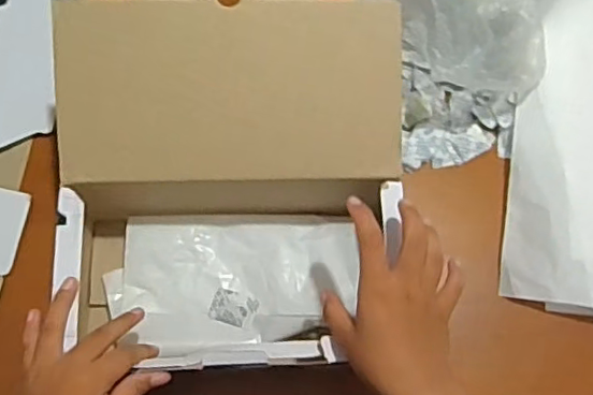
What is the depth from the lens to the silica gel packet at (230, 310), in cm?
58.3
